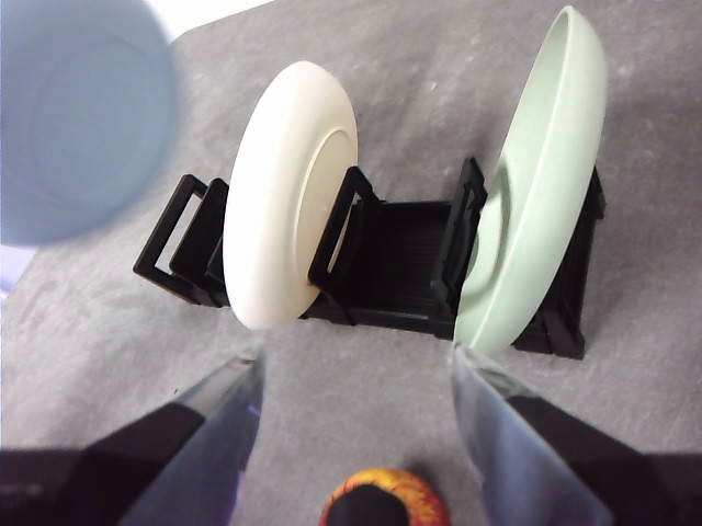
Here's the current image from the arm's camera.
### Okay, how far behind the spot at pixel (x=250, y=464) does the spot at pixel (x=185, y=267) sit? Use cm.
Close to 7.6 centimeters.

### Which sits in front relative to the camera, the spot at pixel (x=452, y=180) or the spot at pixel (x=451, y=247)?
Going with the spot at pixel (x=451, y=247).

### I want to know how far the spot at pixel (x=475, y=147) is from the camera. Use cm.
The camera is 44.3 centimeters from the spot at pixel (x=475, y=147).

